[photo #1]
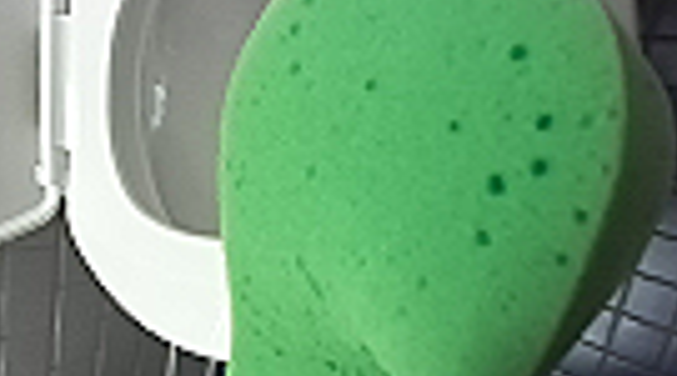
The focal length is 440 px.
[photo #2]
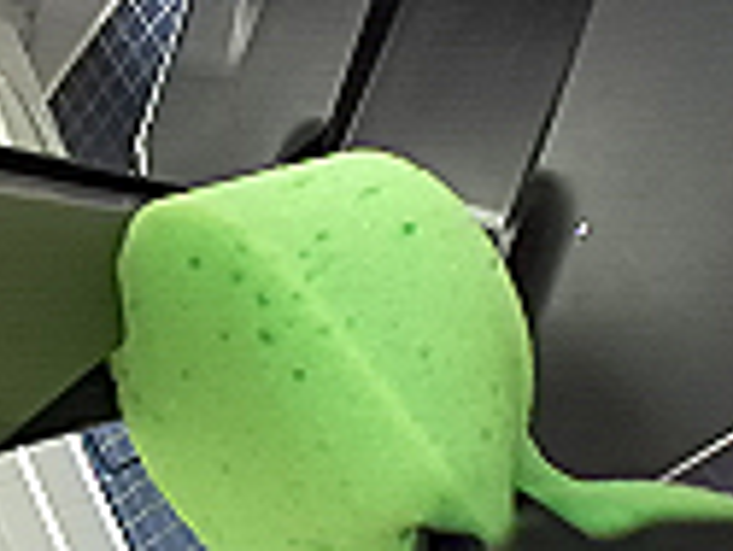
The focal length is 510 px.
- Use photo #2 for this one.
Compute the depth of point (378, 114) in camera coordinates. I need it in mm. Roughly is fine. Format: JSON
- {"answer_mm": 511}
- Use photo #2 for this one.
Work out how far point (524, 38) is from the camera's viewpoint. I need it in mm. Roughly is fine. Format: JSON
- {"answer_mm": 456}
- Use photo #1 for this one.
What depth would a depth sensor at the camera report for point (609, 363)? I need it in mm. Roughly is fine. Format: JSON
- {"answer_mm": 509}
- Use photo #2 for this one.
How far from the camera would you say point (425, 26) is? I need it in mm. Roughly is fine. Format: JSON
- {"answer_mm": 494}
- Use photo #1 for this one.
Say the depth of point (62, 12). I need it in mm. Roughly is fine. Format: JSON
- {"answer_mm": 432}
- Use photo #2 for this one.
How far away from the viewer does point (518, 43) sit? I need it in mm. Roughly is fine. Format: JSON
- {"answer_mm": 458}
